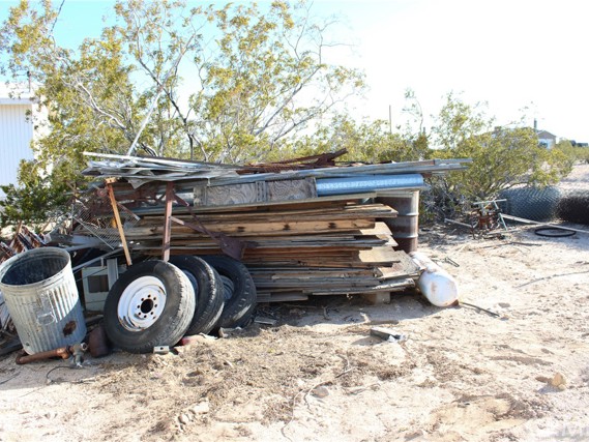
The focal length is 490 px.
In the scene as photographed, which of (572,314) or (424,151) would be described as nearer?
(572,314)

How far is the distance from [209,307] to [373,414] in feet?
7.44

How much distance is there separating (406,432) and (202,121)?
28.2ft

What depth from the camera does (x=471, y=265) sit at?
8.71 metres

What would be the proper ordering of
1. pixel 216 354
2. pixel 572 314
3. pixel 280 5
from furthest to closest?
pixel 280 5 → pixel 572 314 → pixel 216 354

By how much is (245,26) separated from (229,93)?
68.5 inches

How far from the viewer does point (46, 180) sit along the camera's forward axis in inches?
345

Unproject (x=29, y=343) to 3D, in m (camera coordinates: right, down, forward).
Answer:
(-2.75, 1.27, 5.08)

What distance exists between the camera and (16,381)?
4727mm

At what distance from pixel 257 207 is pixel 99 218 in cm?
239

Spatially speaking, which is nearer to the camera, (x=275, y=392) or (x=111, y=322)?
(x=275, y=392)

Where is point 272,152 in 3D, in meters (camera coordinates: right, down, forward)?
(-0.57, -1.79, 12.75)

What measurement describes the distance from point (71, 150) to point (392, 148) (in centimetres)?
815

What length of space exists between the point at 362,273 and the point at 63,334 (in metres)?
3.62

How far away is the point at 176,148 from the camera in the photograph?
11.6 meters

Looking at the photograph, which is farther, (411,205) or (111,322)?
(411,205)

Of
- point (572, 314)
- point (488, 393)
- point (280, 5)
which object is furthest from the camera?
point (280, 5)

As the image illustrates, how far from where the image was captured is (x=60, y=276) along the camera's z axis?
5.08 meters

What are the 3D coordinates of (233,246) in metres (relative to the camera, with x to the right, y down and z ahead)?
(-0.79, 0.34, 6.33)

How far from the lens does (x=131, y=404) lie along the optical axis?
4.09 m

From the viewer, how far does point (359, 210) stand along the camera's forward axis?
6.24 meters

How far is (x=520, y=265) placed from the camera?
855 centimetres

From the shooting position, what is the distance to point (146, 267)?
544cm
